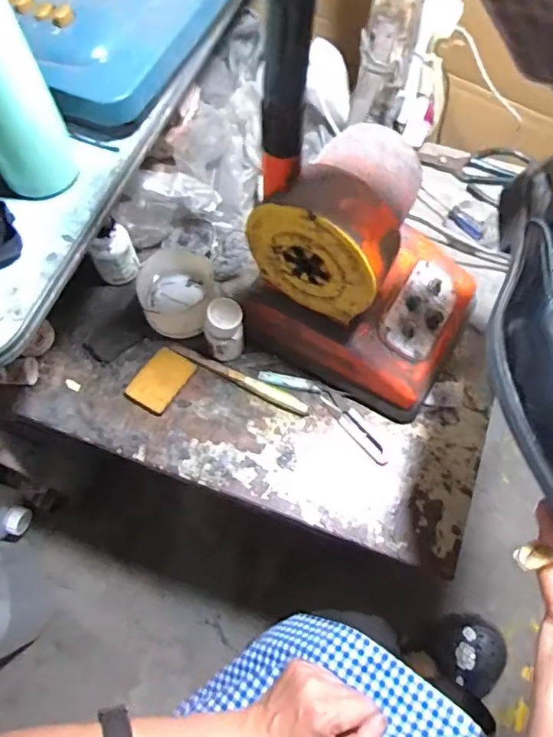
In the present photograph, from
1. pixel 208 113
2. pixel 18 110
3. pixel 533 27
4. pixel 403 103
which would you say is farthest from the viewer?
pixel 403 103

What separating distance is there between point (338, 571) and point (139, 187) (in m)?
0.69

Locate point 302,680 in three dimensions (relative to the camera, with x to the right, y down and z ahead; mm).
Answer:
(20, 246, 406)

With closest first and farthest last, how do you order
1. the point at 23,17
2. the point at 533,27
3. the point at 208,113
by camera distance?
the point at 533,27
the point at 23,17
the point at 208,113

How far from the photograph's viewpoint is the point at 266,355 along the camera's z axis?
61.9 cm

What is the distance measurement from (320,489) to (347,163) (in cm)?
32.5

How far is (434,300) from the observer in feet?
1.84

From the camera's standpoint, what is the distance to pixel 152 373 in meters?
0.58

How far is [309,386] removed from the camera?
596 millimetres

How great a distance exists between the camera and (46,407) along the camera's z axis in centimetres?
58.3

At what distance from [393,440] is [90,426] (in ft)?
1.11

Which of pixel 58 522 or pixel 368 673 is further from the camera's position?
pixel 58 522

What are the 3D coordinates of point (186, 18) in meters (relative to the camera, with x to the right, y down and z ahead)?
(-0.088, -0.342, 0.502)

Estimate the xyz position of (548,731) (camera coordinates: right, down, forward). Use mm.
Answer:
(162, 217, 307)

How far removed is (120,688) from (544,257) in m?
0.90

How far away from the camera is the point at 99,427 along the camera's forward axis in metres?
0.57

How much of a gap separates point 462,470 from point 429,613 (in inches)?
13.52

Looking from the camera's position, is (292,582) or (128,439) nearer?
(128,439)

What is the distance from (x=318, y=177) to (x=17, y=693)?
34.06 inches

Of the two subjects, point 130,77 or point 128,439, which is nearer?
point 130,77

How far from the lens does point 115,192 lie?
0.48 m

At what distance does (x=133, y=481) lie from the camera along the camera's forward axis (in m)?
0.94

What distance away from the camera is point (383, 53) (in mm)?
616
